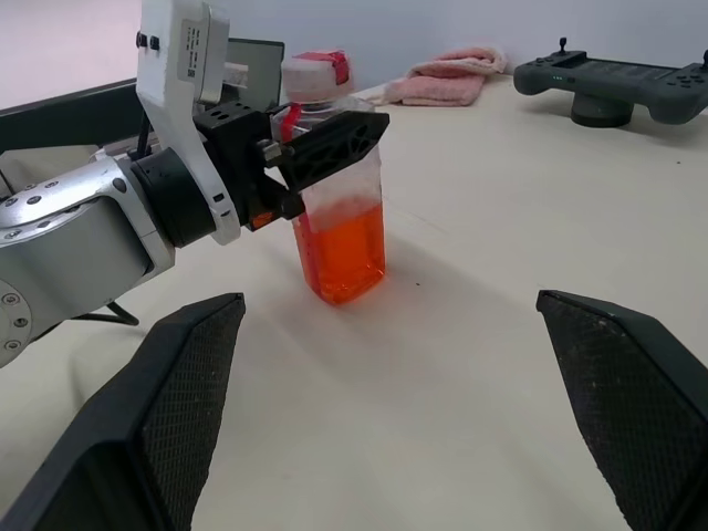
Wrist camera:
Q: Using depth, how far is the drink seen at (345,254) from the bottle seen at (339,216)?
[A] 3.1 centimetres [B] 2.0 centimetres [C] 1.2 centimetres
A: [A] 3.1 centimetres
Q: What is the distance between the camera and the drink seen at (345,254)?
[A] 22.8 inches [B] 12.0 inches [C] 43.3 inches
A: [B] 12.0 inches
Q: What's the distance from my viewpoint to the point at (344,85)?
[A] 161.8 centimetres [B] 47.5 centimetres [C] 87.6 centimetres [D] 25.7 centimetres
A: [D] 25.7 centimetres
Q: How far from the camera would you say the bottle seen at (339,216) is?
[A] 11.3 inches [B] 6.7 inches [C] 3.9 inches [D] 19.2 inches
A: [A] 11.3 inches
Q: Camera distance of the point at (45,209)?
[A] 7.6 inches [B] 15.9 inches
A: [A] 7.6 inches
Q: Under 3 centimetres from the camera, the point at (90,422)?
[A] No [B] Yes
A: [A] No
